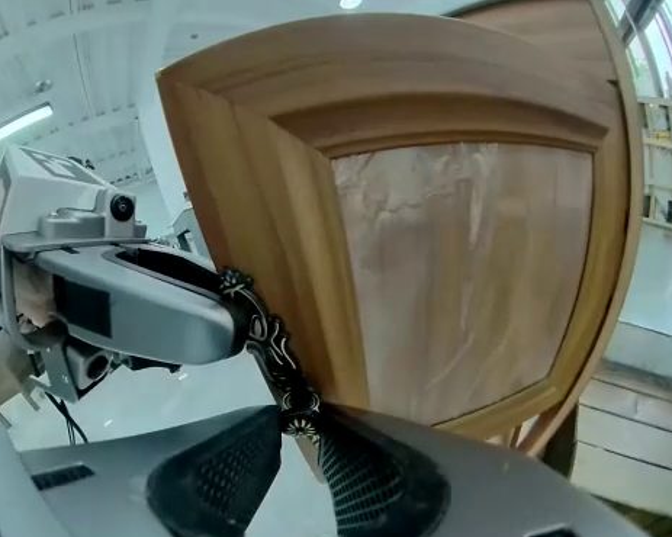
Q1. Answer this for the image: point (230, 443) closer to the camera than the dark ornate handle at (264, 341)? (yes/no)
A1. yes

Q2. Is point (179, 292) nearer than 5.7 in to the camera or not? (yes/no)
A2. yes

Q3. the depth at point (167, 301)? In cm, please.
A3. 5.6 cm

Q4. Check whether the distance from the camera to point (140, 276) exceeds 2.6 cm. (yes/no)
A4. yes

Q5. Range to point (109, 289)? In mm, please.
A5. 49 mm

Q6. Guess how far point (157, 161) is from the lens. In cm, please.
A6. 233.2 cm

